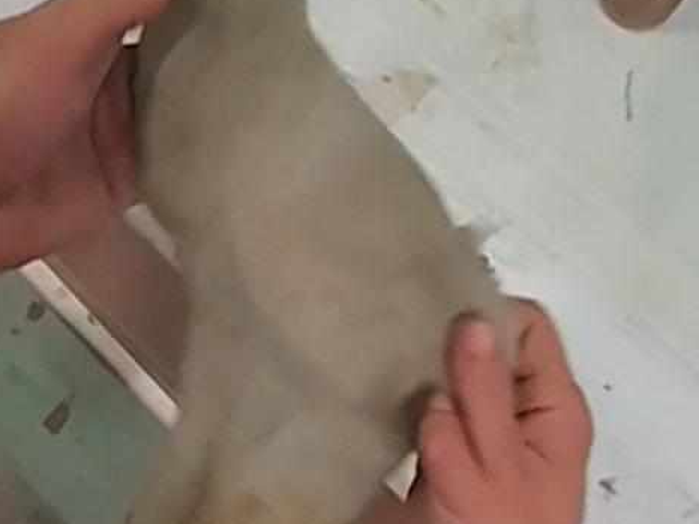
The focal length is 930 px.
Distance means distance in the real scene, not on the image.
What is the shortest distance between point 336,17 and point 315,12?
0.019 meters

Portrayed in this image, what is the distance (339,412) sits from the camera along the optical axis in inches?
13.23

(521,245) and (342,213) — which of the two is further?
(521,245)

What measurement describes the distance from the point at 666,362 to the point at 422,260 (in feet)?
1.617

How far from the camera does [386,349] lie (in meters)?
0.328

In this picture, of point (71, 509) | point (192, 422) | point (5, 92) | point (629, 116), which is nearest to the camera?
point (5, 92)

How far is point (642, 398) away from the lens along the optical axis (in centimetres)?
75.1

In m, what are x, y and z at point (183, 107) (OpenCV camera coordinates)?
(-0.058, -0.054, 0.322)

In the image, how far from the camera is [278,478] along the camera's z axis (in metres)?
0.364

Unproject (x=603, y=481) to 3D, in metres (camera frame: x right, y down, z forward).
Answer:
(0.191, 0.168, 0.732)

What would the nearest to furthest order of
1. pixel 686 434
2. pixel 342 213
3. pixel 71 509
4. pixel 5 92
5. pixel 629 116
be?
pixel 5 92 → pixel 342 213 → pixel 71 509 → pixel 686 434 → pixel 629 116

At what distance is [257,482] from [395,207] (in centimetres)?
12.8

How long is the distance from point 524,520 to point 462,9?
0.623 meters

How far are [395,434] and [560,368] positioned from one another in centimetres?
6.5

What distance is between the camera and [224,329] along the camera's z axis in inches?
14.67

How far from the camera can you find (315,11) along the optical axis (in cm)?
81.9

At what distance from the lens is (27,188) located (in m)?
0.310

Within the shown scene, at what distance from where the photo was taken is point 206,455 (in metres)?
0.389

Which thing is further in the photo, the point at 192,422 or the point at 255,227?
the point at 192,422

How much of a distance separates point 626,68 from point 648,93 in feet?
0.097

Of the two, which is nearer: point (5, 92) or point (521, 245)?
point (5, 92)

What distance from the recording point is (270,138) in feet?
1.037

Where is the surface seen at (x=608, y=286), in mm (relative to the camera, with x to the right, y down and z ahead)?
(202, 21, 774)
